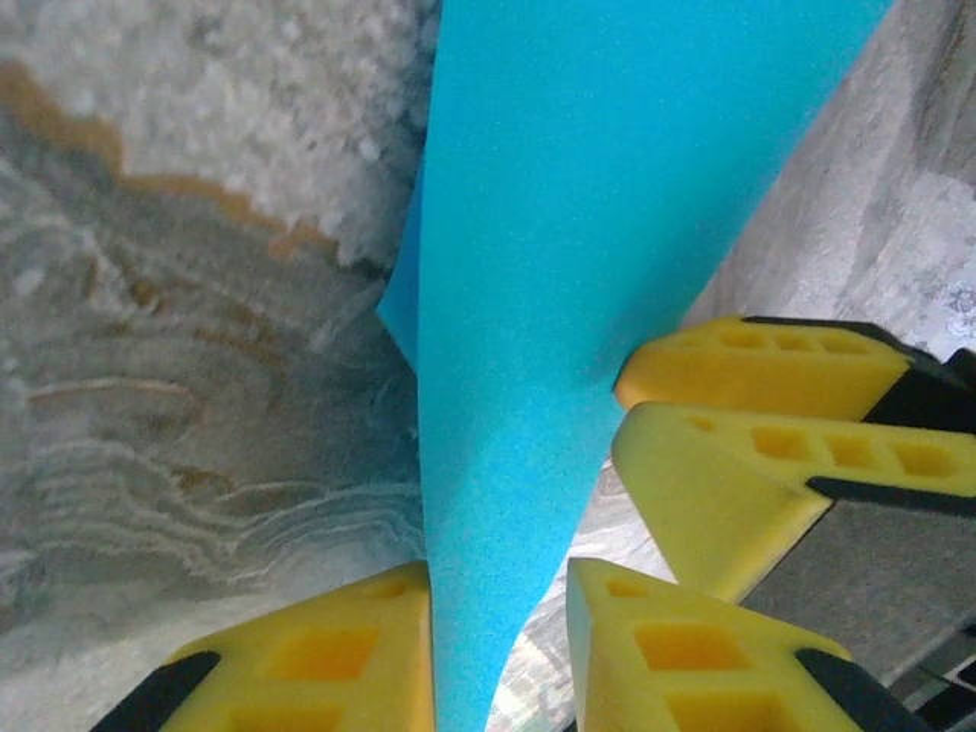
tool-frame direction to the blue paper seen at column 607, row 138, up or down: up
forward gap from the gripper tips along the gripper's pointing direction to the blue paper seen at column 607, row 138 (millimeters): 22
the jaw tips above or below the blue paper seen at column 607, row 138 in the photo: below
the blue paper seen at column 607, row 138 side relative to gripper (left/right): right
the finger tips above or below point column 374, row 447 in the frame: below
